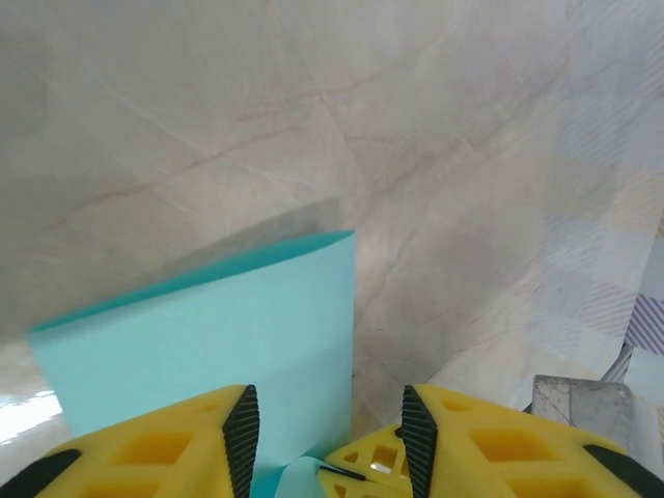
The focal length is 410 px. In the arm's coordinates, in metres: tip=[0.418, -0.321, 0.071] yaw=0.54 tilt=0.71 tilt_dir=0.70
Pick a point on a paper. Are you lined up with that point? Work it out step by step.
Paper: at (208, 352)
Going straight down, the gripper lands at: (227, 321)
Gap right in the image ~ -0.007 m
Gap up in the image ~ -0.008 m
Image right, in the arm's axes = (cos(yaw), sin(yaw)) = (cos(0.54), sin(0.54)) = (0.858, 0.514)
Image up, in the arm's axes = (-sin(yaw), cos(yaw)) = (-0.514, 0.858)
Move = gap right * image right + gap up * image up = -0.007 * (0.858, 0.514) + (-0.008) * (-0.514, 0.858) = (-0.002, -0.010) m
Goal = tip + move = (0.418, -0.321) + (-0.002, -0.010) = (0.416, -0.331) m
Length of the move = sqrt((-0.002)**2 + (-0.010)**2) = 0.010 m
Lined up (within 0.02 m)? 0.010 < 0.02, so yes
